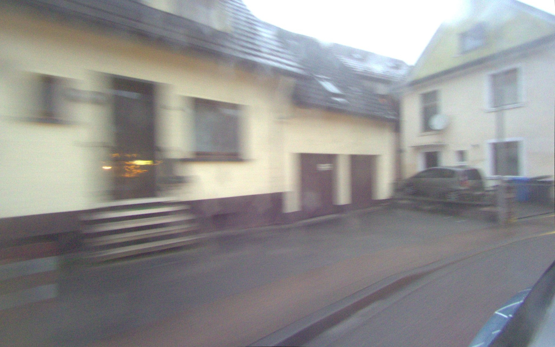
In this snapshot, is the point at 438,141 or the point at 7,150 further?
the point at 438,141

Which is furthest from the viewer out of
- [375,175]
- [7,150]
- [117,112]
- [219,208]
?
[375,175]

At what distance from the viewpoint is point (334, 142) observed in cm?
945

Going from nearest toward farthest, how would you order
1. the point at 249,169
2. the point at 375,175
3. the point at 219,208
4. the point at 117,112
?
the point at 117,112 → the point at 219,208 → the point at 249,169 → the point at 375,175

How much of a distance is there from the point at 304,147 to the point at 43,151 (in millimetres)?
6074

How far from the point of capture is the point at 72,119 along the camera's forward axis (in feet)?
15.9

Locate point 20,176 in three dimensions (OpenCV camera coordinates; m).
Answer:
(-3.95, 0.09, 4.47)

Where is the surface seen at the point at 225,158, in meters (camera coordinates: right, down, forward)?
(-1.14, -0.25, 6.69)

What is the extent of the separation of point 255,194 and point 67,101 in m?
4.25

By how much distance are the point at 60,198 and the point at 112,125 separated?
1532mm

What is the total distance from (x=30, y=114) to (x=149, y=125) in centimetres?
190

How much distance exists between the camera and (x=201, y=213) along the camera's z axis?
6.35m

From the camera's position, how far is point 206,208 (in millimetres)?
6449

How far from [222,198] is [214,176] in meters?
0.54

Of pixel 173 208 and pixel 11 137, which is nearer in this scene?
pixel 11 137

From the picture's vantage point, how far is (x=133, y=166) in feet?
18.7

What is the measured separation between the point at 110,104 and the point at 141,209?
2.01 m

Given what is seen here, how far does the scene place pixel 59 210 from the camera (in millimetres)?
4769

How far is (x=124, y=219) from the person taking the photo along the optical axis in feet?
17.4

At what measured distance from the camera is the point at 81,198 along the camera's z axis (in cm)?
495

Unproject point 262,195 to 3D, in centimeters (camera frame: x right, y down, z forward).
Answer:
(-29, 64, 744)

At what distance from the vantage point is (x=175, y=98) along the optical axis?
602cm

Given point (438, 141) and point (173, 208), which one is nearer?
point (173, 208)
